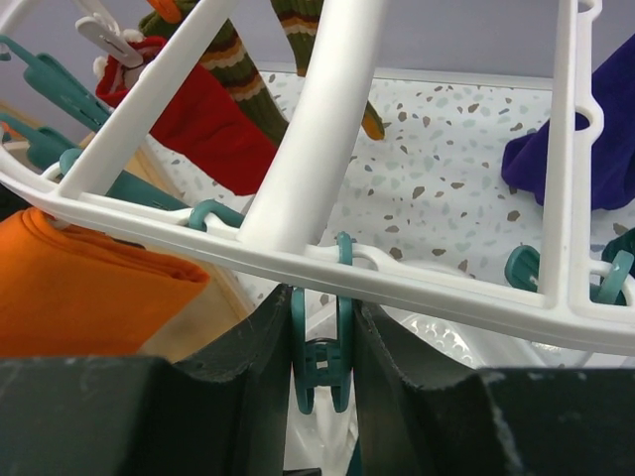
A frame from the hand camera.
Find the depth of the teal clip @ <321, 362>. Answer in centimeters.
around 12.2 centimeters
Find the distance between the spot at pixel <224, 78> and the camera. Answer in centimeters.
around 35.8 centimeters
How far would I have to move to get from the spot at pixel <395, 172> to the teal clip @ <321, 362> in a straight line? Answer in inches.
around 21.4 inches
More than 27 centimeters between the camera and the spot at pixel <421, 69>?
yes
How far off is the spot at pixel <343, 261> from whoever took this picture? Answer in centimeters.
around 11.0 centimeters
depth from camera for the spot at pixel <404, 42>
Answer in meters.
around 0.644 meters
